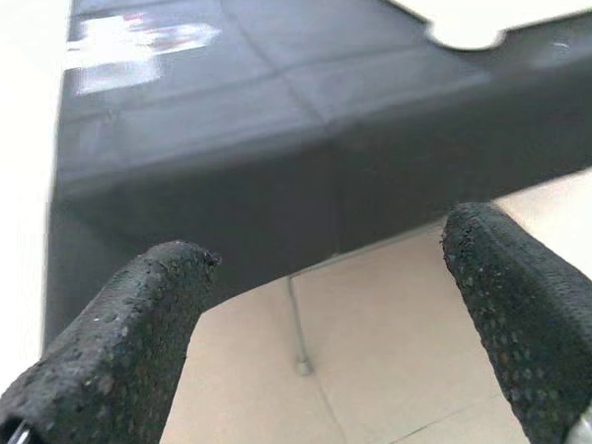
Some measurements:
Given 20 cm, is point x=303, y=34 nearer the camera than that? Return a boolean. False
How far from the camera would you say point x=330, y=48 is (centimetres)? 28.3 cm
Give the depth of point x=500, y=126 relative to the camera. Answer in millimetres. 265 mm
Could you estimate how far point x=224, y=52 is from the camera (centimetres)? 28.4 cm
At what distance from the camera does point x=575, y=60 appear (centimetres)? 26.2 cm
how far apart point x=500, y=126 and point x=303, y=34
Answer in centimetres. 15.8 cm
